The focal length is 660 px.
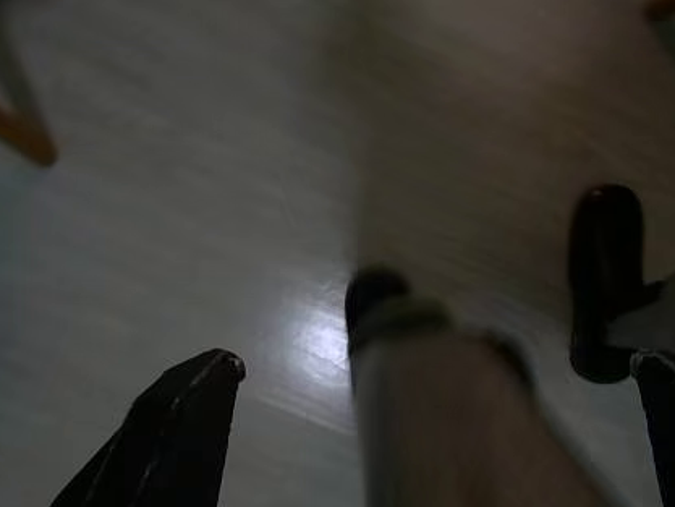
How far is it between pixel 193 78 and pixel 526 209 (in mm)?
316

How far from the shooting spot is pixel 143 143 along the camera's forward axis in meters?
0.596

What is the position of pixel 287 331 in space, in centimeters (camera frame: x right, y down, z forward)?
(-4.5, 7.1, 60.3)

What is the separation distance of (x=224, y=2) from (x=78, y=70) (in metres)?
0.138

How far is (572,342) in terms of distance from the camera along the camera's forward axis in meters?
0.595

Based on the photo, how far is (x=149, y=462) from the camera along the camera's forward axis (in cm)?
7.7

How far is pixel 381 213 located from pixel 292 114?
11.6cm

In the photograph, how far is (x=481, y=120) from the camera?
593 mm

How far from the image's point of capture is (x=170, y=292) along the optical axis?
1.972 feet

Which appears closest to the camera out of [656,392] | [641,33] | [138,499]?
[138,499]

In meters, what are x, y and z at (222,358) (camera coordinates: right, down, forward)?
(-0.018, 0.017, 0.106)

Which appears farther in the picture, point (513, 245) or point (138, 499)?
point (513, 245)

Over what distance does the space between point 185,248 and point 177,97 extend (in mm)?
130

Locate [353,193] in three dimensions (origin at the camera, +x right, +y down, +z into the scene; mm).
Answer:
(15, -53, 596)

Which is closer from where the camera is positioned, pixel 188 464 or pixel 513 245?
pixel 188 464

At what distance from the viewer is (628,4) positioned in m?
0.587

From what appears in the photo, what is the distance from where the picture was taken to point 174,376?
9.6 cm

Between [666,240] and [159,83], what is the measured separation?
1.564 feet

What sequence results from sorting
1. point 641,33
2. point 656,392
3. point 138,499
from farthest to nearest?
point 641,33, point 656,392, point 138,499

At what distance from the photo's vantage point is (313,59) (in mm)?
591

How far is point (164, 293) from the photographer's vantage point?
601mm

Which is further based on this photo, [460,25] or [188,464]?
[460,25]

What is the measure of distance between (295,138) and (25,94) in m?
0.232
